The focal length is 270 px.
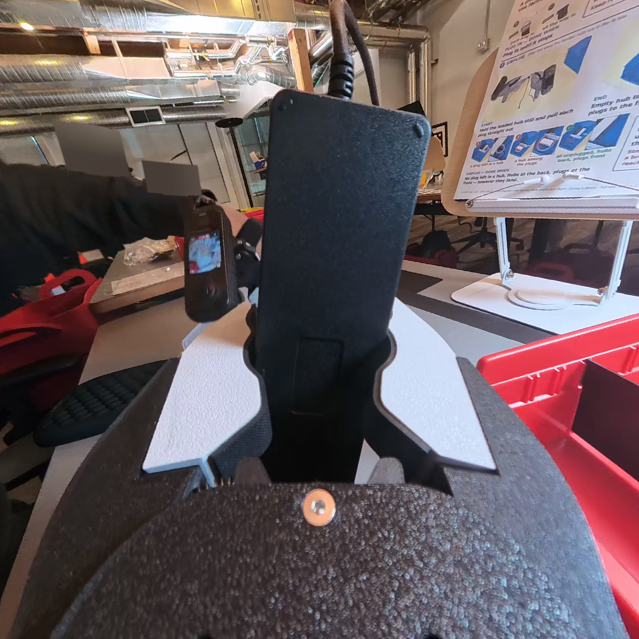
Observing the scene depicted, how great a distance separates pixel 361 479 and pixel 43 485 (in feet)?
1.129

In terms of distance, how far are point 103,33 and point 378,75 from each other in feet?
12.761

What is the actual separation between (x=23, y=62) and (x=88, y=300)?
18.124 feet

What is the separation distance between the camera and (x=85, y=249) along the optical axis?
36.7 cm

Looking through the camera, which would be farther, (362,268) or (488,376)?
(488,376)

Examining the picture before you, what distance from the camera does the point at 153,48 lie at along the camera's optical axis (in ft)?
14.056

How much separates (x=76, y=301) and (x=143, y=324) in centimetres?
57.8

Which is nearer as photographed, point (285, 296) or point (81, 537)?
point (81, 537)

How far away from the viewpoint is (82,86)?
420.5cm

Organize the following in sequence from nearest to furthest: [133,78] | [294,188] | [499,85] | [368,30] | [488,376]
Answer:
[294,188]
[488,376]
[499,85]
[368,30]
[133,78]

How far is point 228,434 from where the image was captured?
6.6cm

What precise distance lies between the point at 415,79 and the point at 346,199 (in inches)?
235.68

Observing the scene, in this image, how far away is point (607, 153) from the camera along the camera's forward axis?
0.982ft

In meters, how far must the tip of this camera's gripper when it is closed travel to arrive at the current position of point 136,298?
0.778

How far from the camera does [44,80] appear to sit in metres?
3.797

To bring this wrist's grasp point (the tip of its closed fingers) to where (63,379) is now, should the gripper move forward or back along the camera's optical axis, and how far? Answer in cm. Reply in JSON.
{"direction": "forward", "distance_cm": 55.9}

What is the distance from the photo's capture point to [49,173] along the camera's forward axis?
12.99 inches

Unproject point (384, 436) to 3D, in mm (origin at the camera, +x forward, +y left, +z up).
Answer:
(70, -17, -31)

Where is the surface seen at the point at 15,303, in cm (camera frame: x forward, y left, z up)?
(37.0, 41.9, 2.3)

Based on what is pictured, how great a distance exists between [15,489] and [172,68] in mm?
6246

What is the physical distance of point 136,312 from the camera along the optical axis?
2.557ft

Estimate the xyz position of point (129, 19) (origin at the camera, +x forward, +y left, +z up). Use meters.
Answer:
(2.600, 1.845, 2.907)

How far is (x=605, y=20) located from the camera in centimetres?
30.1

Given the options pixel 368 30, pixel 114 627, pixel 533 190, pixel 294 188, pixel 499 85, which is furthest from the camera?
pixel 368 30

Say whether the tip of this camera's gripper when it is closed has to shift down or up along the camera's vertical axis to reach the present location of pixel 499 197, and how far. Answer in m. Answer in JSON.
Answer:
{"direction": "up", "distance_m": 0.171}

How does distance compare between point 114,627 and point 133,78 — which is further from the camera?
point 133,78

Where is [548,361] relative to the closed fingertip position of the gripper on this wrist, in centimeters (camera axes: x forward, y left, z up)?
(5.9, -17.4, -4.0)
